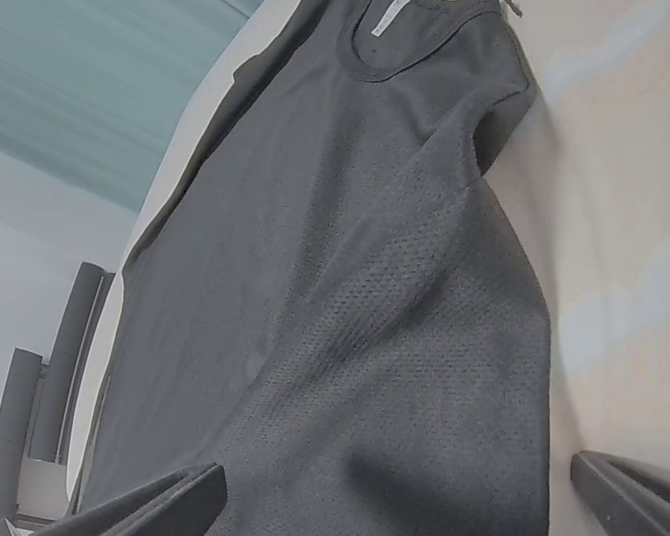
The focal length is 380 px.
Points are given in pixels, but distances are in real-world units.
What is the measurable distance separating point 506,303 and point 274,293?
12.0 cm

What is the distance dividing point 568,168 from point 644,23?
0.198 feet

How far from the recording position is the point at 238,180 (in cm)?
31.5

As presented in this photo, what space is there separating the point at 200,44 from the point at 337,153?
5.844ft

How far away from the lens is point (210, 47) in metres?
1.572

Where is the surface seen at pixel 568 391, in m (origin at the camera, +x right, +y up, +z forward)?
(0.052, -0.028, 0.072)

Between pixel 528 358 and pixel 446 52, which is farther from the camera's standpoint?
pixel 446 52

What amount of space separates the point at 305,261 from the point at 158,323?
25.9 cm

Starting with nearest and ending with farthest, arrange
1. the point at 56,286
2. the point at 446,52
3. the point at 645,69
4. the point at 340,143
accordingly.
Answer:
the point at 645,69, the point at 446,52, the point at 340,143, the point at 56,286

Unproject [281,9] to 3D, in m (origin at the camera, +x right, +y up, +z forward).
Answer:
(-0.113, 0.485, 0.640)

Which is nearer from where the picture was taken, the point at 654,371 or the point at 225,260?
the point at 654,371

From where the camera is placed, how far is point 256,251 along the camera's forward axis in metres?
0.224

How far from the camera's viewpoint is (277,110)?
31.2 centimetres

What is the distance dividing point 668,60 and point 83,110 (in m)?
2.453

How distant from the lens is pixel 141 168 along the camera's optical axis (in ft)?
7.238

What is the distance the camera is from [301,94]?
10.96 inches

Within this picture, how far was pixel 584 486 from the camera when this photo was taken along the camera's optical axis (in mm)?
62

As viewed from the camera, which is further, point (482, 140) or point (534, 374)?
point (482, 140)

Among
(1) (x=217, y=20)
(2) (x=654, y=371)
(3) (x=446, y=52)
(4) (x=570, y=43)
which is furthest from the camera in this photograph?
(1) (x=217, y=20)

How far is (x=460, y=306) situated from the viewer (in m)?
0.098

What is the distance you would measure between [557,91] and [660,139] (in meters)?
0.042

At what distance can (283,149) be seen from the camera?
25.8cm

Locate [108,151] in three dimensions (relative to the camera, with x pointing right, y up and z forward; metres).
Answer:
(-1.377, 0.697, 2.090)
